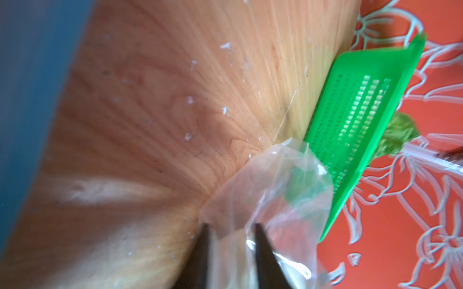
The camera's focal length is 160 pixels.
> Report the depth value at the green perforated plastic basket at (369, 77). Answer in centimeters.
The camera is 24.0cm from the green perforated plastic basket.
> If you want to line up with the green perforated plastic basket, is it a left or a right move?
Right!
> How far vertically does the green perforated plastic basket sit from the gripper's forward line, in the gripper's own frame in centimeters?
Estimate: 5.7cm up.
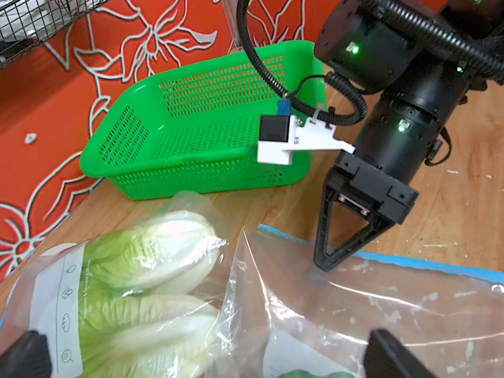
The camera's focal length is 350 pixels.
> Report the depth value at the white label at (56, 284). Answer in centimeters.
The camera is 34.6cm from the white label at (56, 284).
> If you want to line up with the white label at (56, 284), is it a left or a right move?
Left!
